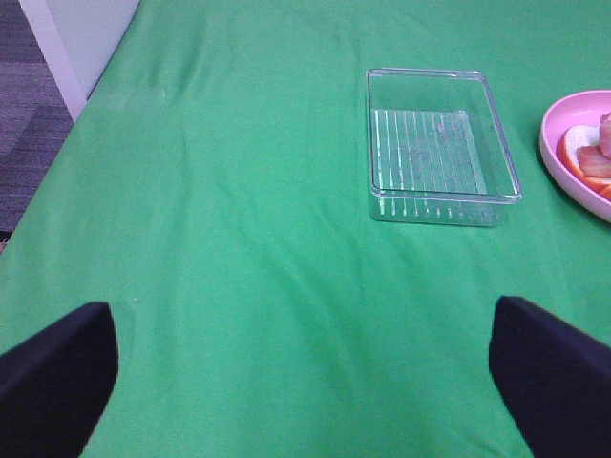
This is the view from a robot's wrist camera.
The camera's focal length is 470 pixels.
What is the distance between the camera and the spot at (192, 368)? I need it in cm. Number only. 36
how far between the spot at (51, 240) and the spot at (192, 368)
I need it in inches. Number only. 7
